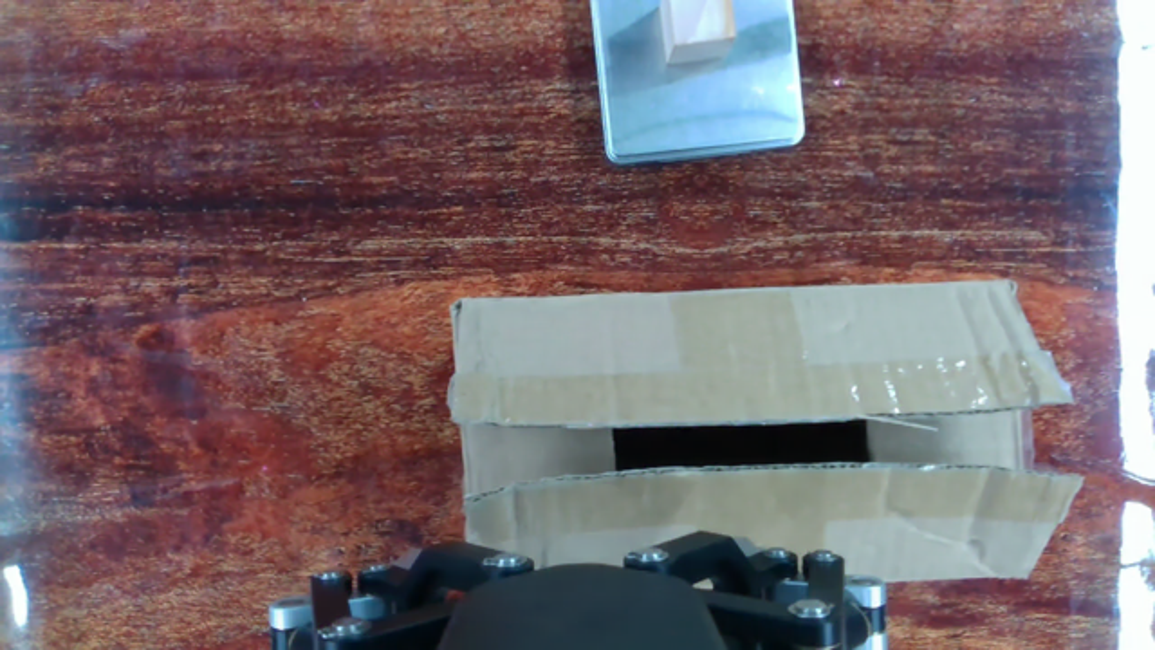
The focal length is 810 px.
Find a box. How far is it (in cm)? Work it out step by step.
Location: (915, 360)
Edges: (462, 445), (1028, 428)
Size in the image = √((1028 - 462)² + (445 - 428)²) = 566 px
Actual size ≈ 20.8 cm
Distance = focal length · actual size / size in the image = 810 · 20.8 / 566 = 29.8 cm
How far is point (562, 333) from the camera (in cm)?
29.7
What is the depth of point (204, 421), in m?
0.45
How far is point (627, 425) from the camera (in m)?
0.28
